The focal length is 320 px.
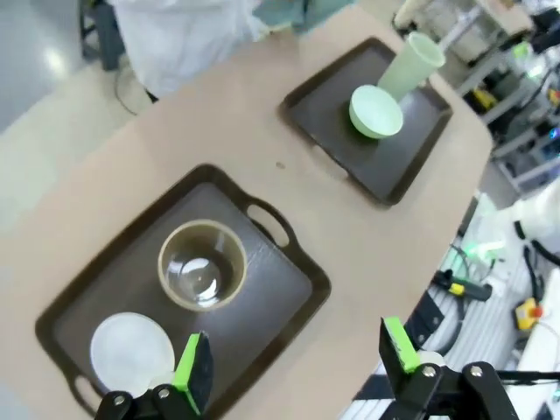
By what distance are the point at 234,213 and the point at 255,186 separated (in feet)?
0.206

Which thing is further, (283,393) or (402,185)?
(402,185)

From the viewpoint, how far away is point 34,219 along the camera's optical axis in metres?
0.389

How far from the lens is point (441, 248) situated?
26.14 inches

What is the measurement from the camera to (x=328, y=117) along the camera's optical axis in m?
0.624

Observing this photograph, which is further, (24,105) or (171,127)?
(24,105)

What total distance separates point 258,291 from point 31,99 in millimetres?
1454

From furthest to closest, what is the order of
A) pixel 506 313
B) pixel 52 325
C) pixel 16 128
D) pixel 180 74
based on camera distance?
pixel 16 128 → pixel 506 313 → pixel 180 74 → pixel 52 325

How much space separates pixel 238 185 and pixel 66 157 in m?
1.047

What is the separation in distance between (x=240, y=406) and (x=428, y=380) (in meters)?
0.435

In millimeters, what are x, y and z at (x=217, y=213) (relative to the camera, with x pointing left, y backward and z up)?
(92, -500, 6)

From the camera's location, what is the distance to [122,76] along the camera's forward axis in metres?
1.317

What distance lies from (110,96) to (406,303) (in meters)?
1.432

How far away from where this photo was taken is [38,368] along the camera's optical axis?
334 mm

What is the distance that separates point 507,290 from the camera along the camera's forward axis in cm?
82.3

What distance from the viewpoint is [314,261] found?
52.3 centimetres

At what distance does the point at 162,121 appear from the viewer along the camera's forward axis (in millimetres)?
509

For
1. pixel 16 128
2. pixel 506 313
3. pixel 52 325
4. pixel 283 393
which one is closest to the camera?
pixel 52 325

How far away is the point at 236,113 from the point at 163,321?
38.2cm

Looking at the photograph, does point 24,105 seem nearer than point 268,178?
No

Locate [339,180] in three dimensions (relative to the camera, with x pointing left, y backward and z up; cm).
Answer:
(-12.4, -60.4, 7.0)

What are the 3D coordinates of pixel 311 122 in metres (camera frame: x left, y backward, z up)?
(-0.072, -0.609, 0.186)

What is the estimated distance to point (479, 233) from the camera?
2.592 ft
